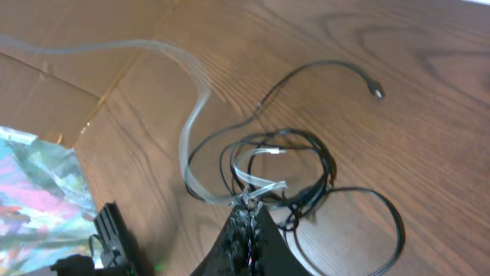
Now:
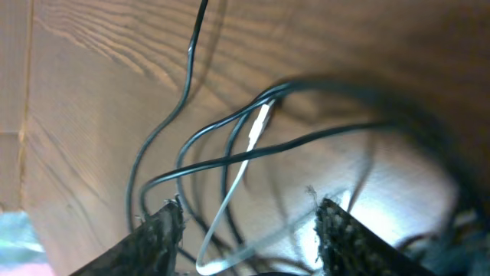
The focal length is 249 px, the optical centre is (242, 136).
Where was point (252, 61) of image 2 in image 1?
[280, 118]
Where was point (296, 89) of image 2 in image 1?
[292, 133]
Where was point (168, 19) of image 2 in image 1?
[249, 86]
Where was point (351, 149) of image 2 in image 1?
[303, 157]
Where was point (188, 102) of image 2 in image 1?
[246, 123]
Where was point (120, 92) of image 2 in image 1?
[207, 105]
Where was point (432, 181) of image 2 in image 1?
[321, 170]
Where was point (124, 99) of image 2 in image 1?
[208, 109]
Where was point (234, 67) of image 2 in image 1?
[272, 117]
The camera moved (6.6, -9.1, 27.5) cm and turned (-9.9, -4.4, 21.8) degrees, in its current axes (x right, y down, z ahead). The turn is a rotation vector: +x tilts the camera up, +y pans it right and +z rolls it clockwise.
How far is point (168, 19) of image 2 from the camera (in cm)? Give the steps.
Same point in image 1: (249, 86)
Lens distortion: small
Without the rotation = (249, 86) rotated by (9.9, 4.4, -21.8) degrees = (240, 37)
Disparity in x = 240 - 168 = 72 px
Pixels from centre = 240 - 242 = -2 px
Depth = (focal length * move right - pixels from centre * move ahead) / disparity = (249 * 6.6 - (-2) * 27.5) / 72 = (1643.4 - (-55)) / 72 = 1698.4 / 72 = 23.6 cm
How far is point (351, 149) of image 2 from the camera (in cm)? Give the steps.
Same point in image 1: (303, 157)
Lens distortion: small
Without the rotation = (303, 157) rotated by (9.9, 4.4, -21.8) degrees = (319, 86)
Disparity in y = 86 - 149 = -63 px
Pixels from centre = 86 - 136 = -50 px
Depth = (focal length * move down - pixels from centre * move ahead) / disparity = (249 * (-9.1) - (-50) * 27.5) / (-63) = (-2265.9 - (-1375)) / (-63) = -890.9 / (-63) = 14.1 cm
